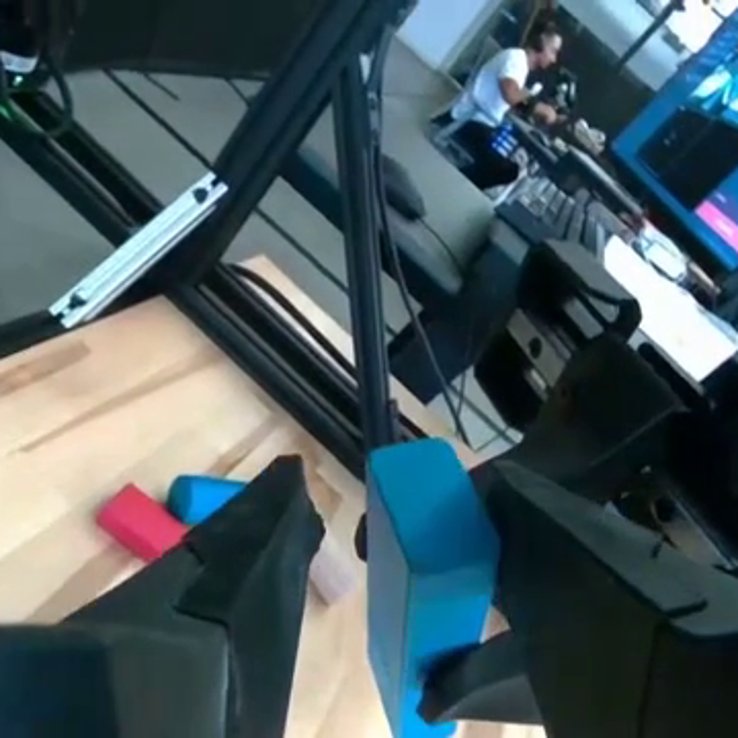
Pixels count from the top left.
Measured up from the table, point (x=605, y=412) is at 26 centimetres.
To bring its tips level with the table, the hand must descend 25 centimetres.
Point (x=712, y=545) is 26 centimetres above the table.
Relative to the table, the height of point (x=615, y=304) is 27 centimetres.
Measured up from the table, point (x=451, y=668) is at 23 centimetres.
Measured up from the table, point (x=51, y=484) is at 0 centimetres.
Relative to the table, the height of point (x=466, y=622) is 24 centimetres.
